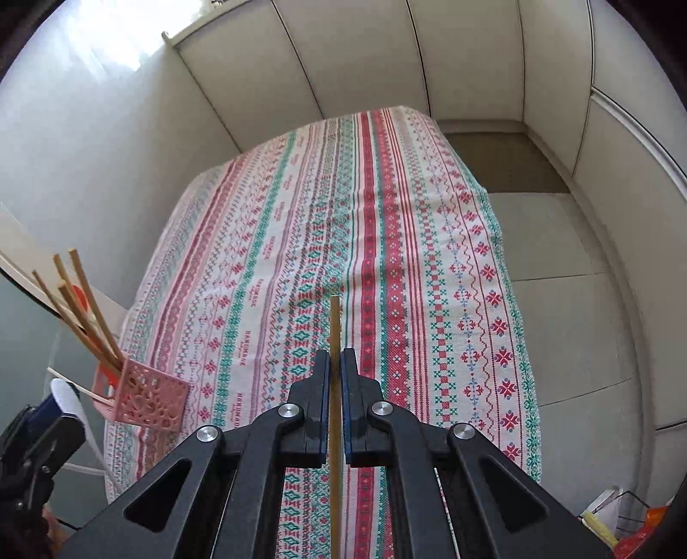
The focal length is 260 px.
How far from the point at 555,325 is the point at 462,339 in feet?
1.475

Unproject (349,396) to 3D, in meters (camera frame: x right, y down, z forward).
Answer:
(0.005, 0.037, 0.087)

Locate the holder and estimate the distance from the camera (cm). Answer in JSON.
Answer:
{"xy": [150, 400], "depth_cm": 21.1}

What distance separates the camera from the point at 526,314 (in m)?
0.479

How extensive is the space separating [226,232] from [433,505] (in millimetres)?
436

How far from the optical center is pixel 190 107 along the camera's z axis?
679mm

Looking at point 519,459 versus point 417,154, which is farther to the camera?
point 417,154

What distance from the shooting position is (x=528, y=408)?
16.3 cm

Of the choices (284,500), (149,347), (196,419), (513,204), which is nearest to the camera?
(284,500)

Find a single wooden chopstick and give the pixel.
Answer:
(335,327)

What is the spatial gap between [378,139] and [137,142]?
2.168 feet

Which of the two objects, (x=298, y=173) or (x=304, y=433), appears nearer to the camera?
(x=304, y=433)

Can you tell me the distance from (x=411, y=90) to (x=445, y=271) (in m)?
0.843

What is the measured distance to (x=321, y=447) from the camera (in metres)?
0.067

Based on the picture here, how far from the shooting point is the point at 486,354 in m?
0.199

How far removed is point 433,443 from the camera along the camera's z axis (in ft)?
0.212

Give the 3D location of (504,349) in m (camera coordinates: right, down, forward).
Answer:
(0.149, 0.052, 0.194)

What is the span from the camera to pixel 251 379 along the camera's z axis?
25.7cm

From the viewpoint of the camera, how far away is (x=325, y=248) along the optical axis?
316 mm
